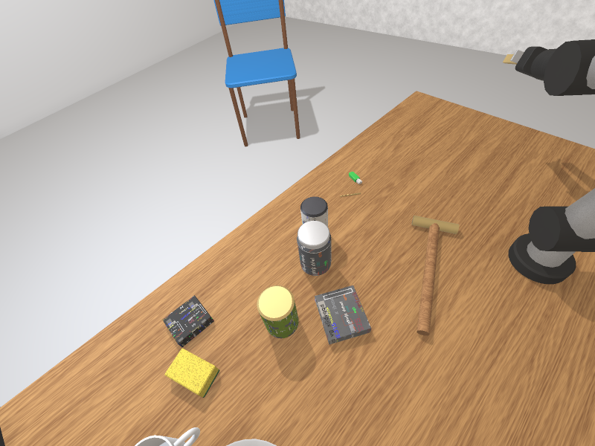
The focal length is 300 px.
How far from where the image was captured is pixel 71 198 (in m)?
1.964

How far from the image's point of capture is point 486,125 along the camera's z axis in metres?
1.045

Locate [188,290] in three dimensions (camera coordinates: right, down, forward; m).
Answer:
(-0.270, 0.167, 0.741)

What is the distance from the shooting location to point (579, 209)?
21.34 inches

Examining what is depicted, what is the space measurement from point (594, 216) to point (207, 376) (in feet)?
2.486

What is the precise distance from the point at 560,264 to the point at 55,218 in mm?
2404

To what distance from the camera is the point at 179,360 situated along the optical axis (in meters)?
0.603

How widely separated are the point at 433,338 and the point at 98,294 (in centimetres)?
154.4

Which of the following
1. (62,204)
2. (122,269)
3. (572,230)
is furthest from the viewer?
(62,204)

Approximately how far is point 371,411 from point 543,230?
499 millimetres

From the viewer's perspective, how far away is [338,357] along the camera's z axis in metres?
0.612

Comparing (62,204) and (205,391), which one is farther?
(62,204)

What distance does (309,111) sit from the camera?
2.363 meters

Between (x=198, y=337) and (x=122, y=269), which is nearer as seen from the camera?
(x=198, y=337)

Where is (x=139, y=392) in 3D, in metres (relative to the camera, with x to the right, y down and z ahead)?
(-0.319, 0.343, 0.604)

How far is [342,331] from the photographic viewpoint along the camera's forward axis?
62.0cm

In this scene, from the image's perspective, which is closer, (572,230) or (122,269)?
(572,230)

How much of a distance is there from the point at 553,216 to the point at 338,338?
48.7 centimetres

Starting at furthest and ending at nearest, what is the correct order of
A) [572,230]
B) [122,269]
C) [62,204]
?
[62,204]
[122,269]
[572,230]

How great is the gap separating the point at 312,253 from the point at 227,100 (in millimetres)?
2324

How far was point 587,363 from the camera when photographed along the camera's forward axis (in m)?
0.567

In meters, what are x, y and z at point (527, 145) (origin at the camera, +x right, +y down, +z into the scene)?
(0.742, -0.250, 0.964)

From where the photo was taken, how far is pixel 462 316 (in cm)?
64.3
